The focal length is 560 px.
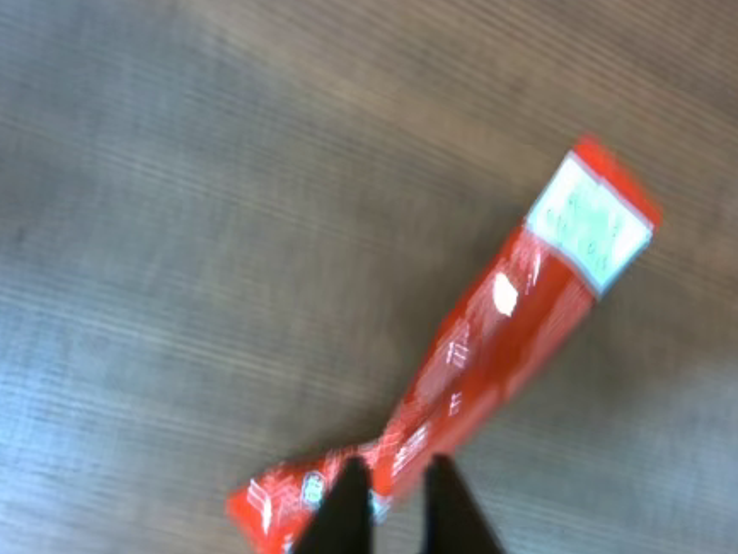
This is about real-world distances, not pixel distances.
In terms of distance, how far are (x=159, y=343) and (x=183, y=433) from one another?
2.7 centimetres

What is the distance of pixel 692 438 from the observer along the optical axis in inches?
6.98

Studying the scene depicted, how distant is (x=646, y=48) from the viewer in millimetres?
156

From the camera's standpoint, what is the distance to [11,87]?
138 millimetres

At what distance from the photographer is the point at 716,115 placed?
0.161 metres

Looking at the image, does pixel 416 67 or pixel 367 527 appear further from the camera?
pixel 416 67

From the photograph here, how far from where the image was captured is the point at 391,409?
16.2cm

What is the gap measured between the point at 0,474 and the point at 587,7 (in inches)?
8.05

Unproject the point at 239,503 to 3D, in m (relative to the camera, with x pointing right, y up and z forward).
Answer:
(-0.037, -0.065, 0.159)

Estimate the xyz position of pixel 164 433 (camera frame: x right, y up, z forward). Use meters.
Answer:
(-0.056, -0.044, 0.155)

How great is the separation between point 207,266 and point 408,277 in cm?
5.5

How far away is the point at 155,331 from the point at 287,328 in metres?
0.034

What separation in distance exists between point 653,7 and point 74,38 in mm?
155

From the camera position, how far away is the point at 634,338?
0.169m

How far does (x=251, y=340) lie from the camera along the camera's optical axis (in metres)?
0.154

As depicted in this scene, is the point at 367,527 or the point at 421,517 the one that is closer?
the point at 367,527

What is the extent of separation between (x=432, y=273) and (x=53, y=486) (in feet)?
0.391

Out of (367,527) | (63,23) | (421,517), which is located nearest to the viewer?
(367,527)

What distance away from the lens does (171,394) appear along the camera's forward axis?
154 millimetres

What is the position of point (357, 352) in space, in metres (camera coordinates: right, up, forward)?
(-0.003, -0.022, 0.158)

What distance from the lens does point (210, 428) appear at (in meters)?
0.156

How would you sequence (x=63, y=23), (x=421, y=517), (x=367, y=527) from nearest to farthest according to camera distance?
1. (x=367, y=527)
2. (x=63, y=23)
3. (x=421, y=517)

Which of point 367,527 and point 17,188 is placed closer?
point 367,527
